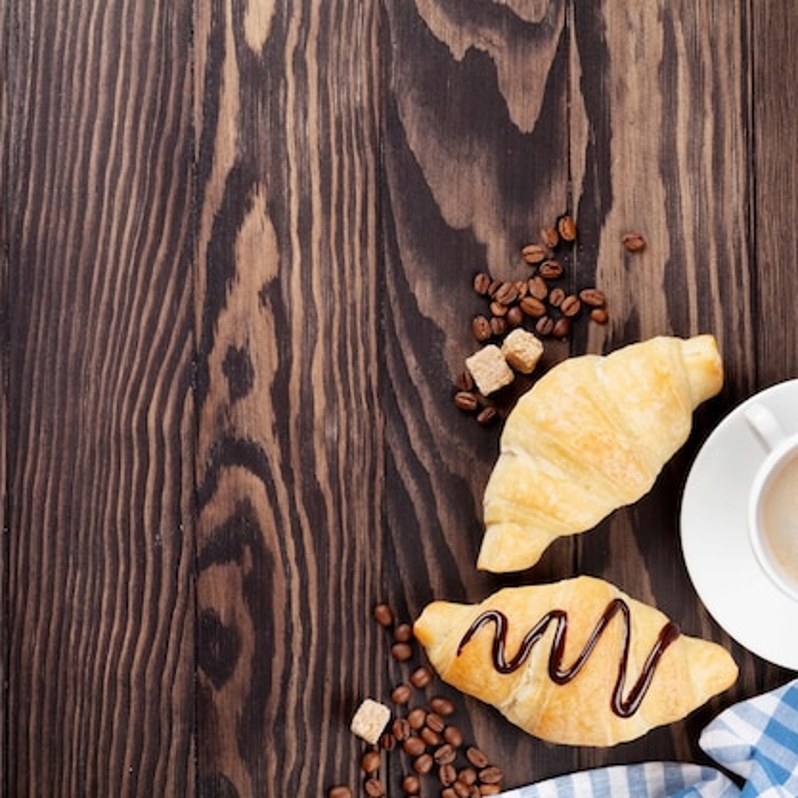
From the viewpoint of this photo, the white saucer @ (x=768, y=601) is 41.0 inches away.
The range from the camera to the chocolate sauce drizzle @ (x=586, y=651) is 40.7 inches.
